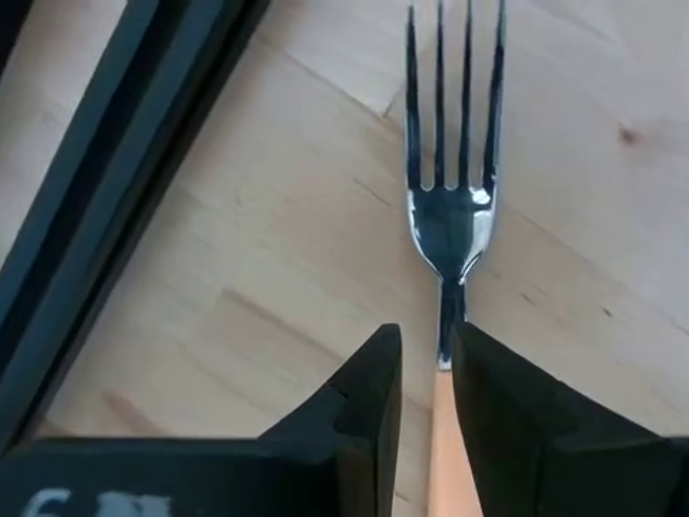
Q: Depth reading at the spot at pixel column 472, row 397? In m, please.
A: ~0.082 m
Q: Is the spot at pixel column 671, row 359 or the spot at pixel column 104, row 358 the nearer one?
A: The spot at pixel column 671, row 359
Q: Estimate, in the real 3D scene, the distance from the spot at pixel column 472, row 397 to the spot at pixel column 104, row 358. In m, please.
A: ~0.119 m
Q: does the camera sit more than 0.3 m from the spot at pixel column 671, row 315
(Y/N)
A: N
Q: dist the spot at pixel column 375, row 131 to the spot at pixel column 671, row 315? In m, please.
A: ~0.097 m
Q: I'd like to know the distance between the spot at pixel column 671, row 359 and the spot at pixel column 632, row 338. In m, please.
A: ~0.013 m
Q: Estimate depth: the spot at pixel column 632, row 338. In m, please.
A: ~0.126 m
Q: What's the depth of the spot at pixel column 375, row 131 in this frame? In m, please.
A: ~0.124 m
